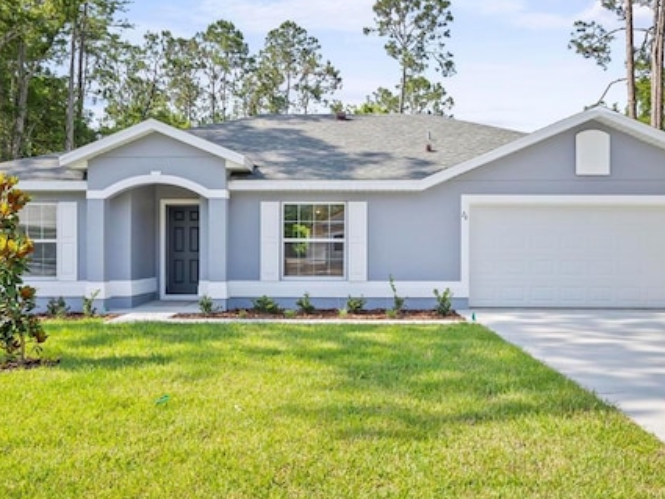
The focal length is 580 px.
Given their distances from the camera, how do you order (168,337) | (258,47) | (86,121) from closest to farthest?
(168,337) < (86,121) < (258,47)

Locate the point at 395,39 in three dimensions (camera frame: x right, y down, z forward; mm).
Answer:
(3448, -11513, 31420)

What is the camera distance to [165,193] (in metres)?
12.6

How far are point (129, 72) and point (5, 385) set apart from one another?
3388 cm

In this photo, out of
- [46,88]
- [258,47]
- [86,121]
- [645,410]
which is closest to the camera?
[645,410]

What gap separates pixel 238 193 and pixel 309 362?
581cm

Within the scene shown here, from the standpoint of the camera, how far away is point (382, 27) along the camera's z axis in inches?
1233

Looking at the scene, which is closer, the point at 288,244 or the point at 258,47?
the point at 288,244

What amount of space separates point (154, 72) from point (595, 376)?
1413 inches

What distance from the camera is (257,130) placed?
14.7 meters

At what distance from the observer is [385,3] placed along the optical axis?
3100cm

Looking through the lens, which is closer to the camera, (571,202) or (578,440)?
(578,440)

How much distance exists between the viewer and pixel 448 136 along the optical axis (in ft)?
46.6

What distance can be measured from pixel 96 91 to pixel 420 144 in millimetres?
23392

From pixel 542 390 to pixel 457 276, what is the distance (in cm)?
630

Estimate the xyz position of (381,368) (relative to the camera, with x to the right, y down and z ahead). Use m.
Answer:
(0.52, 1.27, 6.16)

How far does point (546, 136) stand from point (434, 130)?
154 inches

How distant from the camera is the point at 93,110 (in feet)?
106

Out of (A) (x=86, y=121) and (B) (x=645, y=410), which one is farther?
(A) (x=86, y=121)

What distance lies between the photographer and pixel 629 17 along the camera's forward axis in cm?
1848

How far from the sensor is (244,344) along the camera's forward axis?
7529 mm

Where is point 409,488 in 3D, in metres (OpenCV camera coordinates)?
(0.44, 1.38, 3.31)

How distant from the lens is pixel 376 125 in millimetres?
15061
